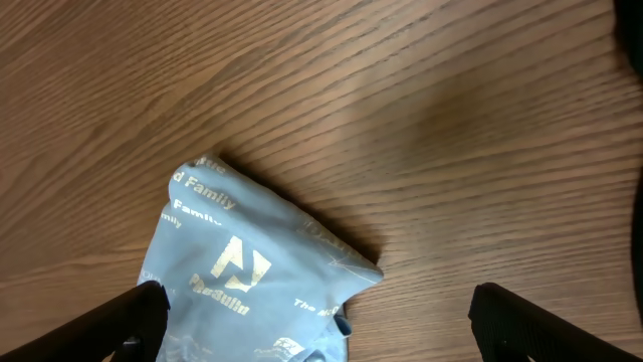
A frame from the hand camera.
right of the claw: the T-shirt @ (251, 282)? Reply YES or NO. NO
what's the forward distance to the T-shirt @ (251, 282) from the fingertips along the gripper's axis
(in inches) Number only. 4.9
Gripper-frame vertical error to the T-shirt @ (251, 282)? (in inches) down: 4.1
